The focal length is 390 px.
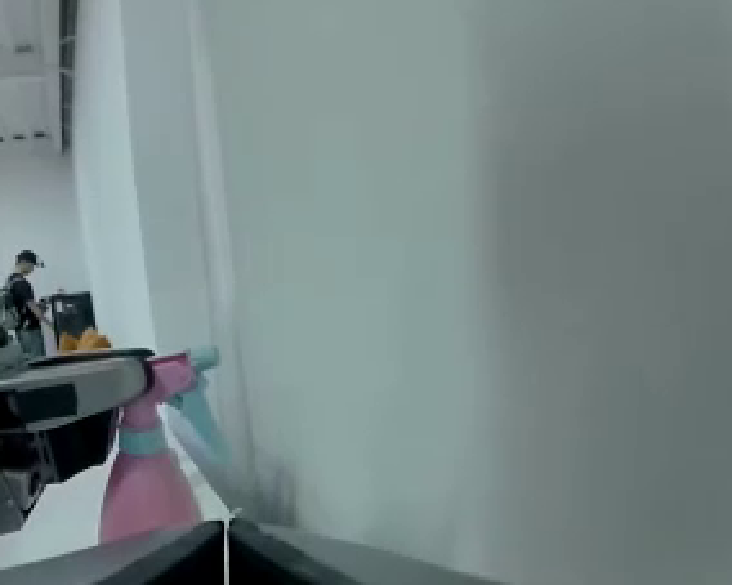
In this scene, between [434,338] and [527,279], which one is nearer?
[527,279]

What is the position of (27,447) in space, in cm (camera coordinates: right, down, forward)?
(-21.5, 10.2, 17.5)

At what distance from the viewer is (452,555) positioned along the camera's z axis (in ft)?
1.398

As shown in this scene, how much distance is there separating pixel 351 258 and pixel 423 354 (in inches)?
6.05

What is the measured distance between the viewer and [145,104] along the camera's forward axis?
652 millimetres

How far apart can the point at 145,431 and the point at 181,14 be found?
891mm

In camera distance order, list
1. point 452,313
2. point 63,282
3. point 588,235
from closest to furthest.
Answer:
point 588,235 < point 452,313 < point 63,282

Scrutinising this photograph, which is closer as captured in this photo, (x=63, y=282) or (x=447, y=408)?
(x=447, y=408)

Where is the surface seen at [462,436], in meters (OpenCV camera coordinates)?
(0.107, 0.148, 0.408)

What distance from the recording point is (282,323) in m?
0.659

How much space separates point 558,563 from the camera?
0.327m

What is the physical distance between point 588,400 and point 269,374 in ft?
1.814

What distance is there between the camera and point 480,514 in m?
0.396

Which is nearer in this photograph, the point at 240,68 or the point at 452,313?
the point at 452,313

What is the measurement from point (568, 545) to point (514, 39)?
1.411 feet

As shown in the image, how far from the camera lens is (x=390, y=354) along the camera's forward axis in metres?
0.477

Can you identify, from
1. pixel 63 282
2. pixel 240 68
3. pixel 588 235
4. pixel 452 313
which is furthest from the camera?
pixel 63 282

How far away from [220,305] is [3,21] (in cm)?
247.4

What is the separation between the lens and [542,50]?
0.294 m

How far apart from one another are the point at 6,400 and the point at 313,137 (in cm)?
48.7

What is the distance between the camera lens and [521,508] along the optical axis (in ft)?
1.175

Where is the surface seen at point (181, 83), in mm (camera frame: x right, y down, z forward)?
(-353, -450, 700)

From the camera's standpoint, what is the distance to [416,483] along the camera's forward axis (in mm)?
463
